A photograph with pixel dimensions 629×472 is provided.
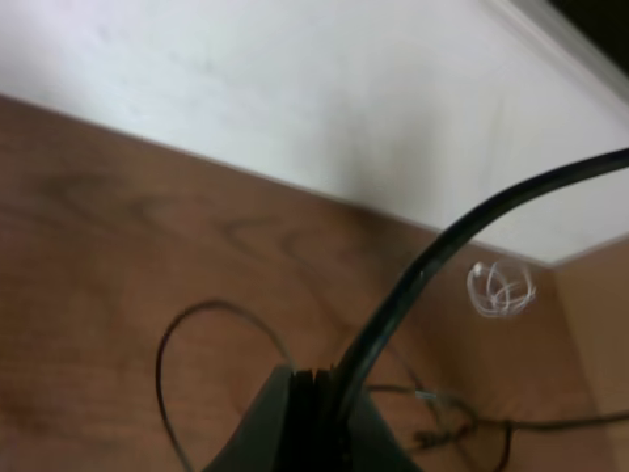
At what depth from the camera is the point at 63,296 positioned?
0.415 m

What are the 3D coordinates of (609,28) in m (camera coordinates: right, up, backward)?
(0.366, 0.257, -0.522)

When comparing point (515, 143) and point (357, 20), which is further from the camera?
point (515, 143)

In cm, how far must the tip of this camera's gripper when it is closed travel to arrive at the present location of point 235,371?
41.9

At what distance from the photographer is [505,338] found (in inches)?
32.82

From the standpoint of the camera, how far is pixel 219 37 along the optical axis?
422 millimetres

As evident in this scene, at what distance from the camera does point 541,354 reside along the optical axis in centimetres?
89.0

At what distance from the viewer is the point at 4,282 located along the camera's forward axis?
1.281 feet

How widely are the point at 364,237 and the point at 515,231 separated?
0.393 m

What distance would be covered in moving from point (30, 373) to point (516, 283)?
0.912m

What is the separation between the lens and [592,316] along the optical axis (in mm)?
979

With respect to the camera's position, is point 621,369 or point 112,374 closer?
point 112,374

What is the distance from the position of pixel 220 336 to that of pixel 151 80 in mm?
295

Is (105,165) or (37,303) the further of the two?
(105,165)

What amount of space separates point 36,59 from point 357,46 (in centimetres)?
32.7

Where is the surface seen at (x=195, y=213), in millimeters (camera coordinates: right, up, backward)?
(-151, 29, -542)

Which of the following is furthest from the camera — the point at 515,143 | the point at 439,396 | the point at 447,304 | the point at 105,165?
the point at 447,304

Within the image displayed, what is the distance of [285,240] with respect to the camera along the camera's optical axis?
610mm

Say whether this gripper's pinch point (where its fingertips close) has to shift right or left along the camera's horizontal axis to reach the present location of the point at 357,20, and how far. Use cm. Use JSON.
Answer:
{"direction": "right", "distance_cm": 4.3}

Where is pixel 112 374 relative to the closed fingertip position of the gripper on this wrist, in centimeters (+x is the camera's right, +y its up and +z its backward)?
(-19.6, -10.1, -31.6)

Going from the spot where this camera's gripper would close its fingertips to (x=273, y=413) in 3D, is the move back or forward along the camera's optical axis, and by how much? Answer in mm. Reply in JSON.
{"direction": "back", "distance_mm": 26}

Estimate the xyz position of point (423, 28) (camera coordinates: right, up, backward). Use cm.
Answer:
(11.2, 21.3, -43.4)

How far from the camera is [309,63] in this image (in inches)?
18.09

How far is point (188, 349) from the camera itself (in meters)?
0.465

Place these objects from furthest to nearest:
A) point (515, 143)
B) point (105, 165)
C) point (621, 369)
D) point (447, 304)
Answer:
point (621, 369)
point (447, 304)
point (515, 143)
point (105, 165)

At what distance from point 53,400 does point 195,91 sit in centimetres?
34.3

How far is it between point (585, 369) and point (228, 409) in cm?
88.5
